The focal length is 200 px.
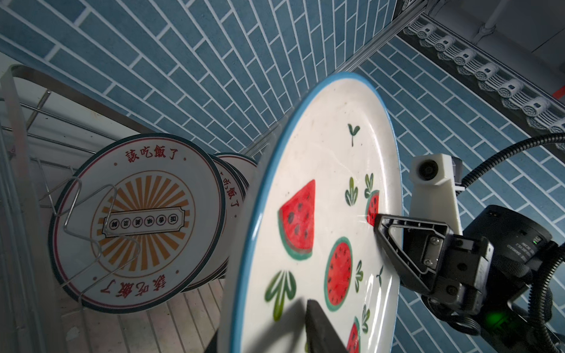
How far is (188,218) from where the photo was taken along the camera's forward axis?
217 mm

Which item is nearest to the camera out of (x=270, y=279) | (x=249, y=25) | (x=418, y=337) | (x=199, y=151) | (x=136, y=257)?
(x=270, y=279)

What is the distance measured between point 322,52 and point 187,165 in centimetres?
65.7

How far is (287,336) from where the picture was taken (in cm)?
7.6

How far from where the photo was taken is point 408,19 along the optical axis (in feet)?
2.65

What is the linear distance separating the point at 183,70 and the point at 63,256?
440mm

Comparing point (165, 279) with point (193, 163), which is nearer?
point (165, 279)

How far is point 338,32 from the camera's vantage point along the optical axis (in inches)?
27.36

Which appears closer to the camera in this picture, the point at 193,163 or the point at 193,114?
the point at 193,163

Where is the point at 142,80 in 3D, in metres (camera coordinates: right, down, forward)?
(-0.320, -0.203, 0.460)

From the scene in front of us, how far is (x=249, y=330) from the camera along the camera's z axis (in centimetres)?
5.9

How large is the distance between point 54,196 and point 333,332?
1.116 feet

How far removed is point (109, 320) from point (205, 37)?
1.697ft

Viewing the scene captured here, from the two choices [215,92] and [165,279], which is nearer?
[165,279]

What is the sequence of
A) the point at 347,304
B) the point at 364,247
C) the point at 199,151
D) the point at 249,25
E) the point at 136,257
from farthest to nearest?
the point at 249,25 > the point at 199,151 > the point at 136,257 > the point at 364,247 > the point at 347,304

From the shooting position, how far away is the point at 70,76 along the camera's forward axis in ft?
1.26

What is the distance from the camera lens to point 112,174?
230 mm

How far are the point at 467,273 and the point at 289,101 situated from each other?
2.410 feet

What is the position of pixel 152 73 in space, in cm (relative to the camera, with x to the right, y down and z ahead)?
(-29.6, -21.7, 46.1)

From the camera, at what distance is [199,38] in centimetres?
46.9

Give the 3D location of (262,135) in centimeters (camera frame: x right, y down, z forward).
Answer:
(-9.0, -15.6, 86.7)

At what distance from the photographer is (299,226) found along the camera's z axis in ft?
0.28

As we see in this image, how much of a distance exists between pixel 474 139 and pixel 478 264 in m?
0.66
